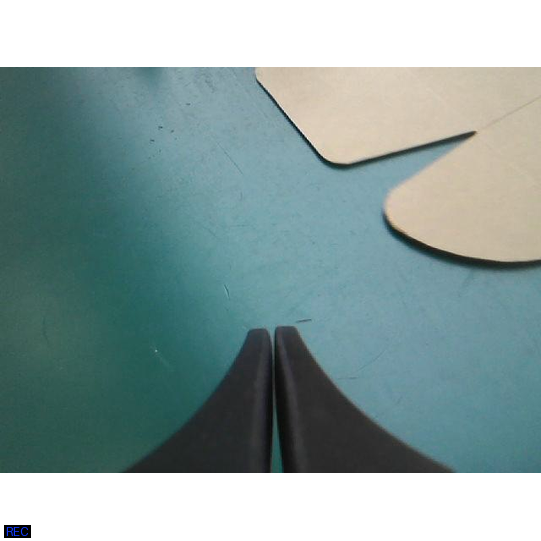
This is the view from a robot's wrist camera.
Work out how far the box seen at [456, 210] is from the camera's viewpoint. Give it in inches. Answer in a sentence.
The box seen at [456, 210] sits about 11.2 in away.
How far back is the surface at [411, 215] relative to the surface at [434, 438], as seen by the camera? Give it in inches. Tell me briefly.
Something like 2.3 in.
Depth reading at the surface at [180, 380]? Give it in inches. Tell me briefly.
Roughly 9.9 in.
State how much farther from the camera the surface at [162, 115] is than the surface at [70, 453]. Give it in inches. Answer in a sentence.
That's about 4.2 in.
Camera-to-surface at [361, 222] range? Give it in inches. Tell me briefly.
Approximately 11.3 in.
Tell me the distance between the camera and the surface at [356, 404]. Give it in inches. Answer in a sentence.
I'd estimate 9.3 in.
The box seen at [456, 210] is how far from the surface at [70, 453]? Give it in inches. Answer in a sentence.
They're about 11.1 in apart.
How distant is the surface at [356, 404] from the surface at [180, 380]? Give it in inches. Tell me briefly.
Close to 4.1 in.
